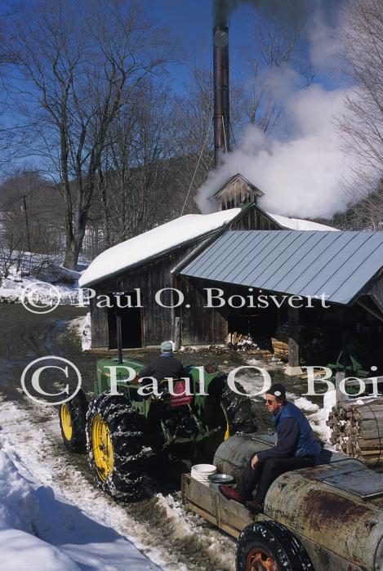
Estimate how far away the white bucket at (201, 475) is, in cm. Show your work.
Endpoints: (190, 471), (216, 471)
Real size ~ 30.0 cm
Size in pixels = 216 - 190 = 26 px
Focal length ~ 550 px
Depth = focal length * real size / size in pixels = 550 * 30.0 / 26 = 634.6 cm
